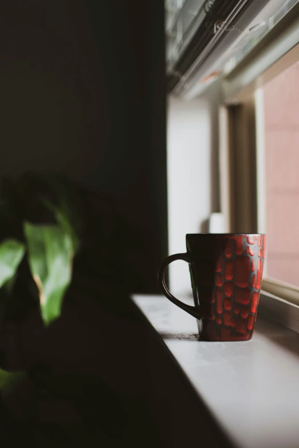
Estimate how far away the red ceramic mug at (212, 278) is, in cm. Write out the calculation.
Endpoints: (211, 233), (211, 341)
Actual span ≈ 11.6 cm
Span in pixels = 341 − 233 = 108 px
Focal length ≈ 430 px
Distance = focal length × actual span / span in pixels = 430 × 11.6 / 108 = 46.2 cm
